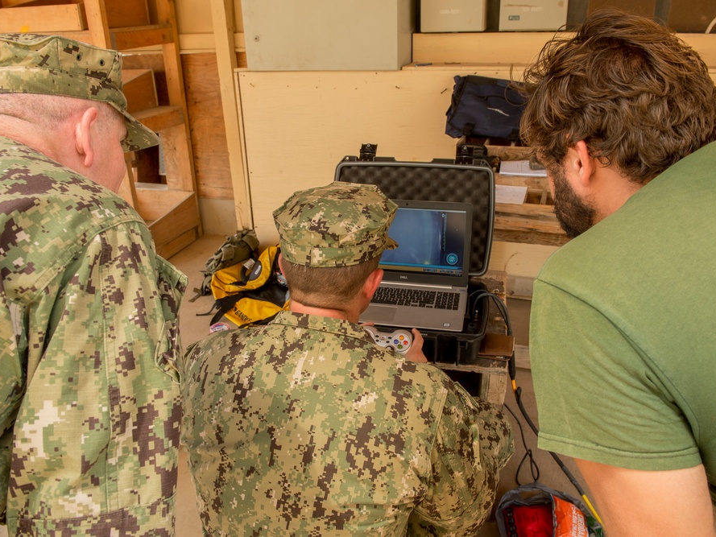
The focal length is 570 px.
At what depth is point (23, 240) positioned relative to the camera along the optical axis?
2.43ft

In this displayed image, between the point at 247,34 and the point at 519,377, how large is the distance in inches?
81.7

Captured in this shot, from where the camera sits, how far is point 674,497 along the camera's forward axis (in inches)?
31.2

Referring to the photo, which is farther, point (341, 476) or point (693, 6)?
point (693, 6)

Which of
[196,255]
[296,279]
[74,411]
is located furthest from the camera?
[196,255]

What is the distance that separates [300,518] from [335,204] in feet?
2.19

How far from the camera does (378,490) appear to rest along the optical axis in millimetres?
1094

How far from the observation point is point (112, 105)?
101cm

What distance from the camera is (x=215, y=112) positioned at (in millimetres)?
3599

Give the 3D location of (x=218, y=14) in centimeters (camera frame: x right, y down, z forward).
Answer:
(-75, -136, 304)

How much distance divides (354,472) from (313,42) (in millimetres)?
2196

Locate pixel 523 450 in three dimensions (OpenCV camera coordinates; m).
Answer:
(0.61, 0.67, 2.12)

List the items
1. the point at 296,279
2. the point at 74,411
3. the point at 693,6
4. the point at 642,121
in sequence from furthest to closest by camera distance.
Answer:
the point at 693,6 → the point at 296,279 → the point at 642,121 → the point at 74,411

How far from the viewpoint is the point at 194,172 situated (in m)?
3.82

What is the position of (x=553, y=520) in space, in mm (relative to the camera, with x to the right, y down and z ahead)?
(559, 721, 1648)

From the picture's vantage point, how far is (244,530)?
3.82 ft

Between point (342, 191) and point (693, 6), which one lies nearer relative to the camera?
point (342, 191)

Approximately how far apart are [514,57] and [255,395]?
2.34m

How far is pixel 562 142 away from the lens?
1097 millimetres

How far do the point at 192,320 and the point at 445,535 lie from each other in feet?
6.50

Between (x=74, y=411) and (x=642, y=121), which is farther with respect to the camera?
(x=642, y=121)

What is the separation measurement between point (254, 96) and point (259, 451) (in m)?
2.21

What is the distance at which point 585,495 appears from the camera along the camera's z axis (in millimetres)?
1958
